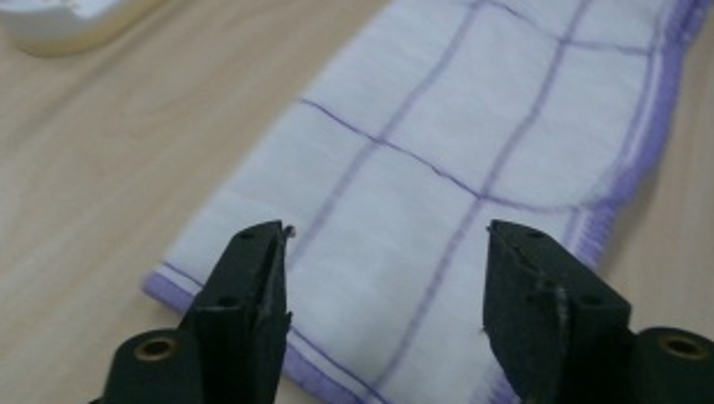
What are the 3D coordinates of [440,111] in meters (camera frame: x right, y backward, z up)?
(0.035, -0.215, 0.038)

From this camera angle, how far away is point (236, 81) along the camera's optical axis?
0.230 meters

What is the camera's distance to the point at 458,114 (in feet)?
0.701

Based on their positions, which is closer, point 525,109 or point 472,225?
point 472,225

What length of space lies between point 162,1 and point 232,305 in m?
0.245

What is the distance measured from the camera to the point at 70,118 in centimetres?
22.0

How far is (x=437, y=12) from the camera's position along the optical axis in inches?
9.90

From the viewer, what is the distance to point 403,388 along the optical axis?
0.149 m

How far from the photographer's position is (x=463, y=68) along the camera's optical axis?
0.755 ft

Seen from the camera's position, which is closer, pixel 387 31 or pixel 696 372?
pixel 696 372

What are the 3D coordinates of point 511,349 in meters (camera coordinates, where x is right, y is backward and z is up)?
(0.028, -0.090, -0.027)

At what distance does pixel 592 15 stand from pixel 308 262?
18.5 centimetres

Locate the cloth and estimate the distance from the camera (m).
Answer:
(470,165), 0.198 m

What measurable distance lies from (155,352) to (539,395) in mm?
59

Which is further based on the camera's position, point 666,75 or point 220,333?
point 666,75

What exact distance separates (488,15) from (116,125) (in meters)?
0.182

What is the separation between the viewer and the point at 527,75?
226 mm

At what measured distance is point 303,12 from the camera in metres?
0.258
